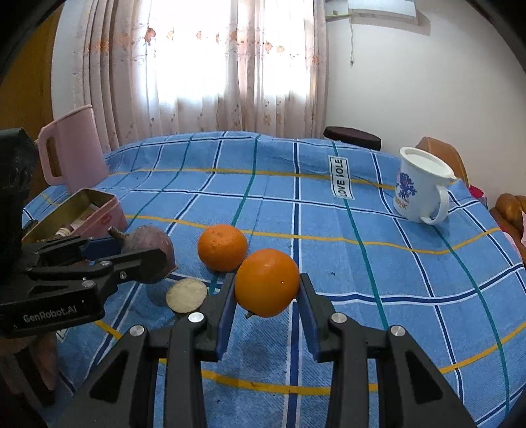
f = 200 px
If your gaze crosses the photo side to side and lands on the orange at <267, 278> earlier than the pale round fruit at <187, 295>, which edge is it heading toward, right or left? left
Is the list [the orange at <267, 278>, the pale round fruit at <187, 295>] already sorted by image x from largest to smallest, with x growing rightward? yes
